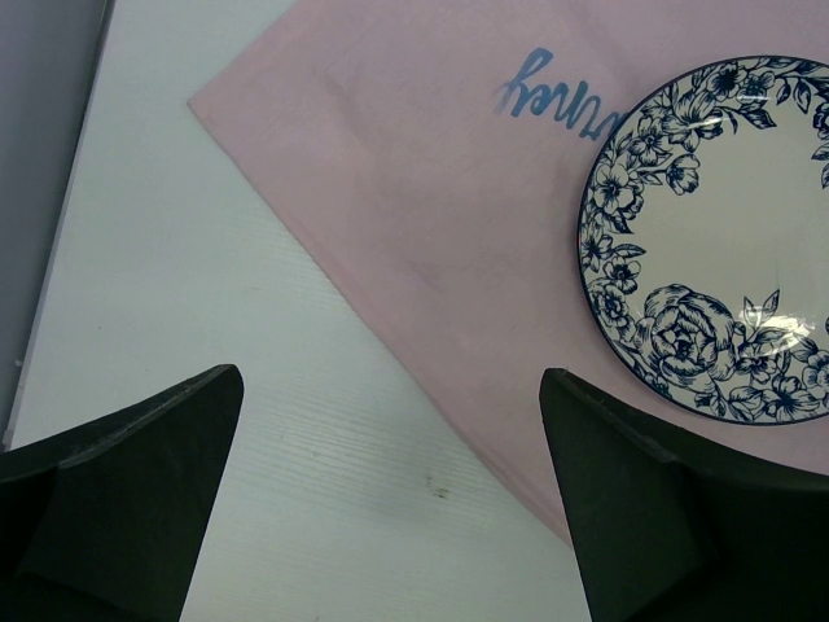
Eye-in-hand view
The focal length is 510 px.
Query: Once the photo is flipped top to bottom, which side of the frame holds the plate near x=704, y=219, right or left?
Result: right
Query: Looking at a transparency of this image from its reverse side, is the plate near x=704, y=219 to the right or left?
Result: left
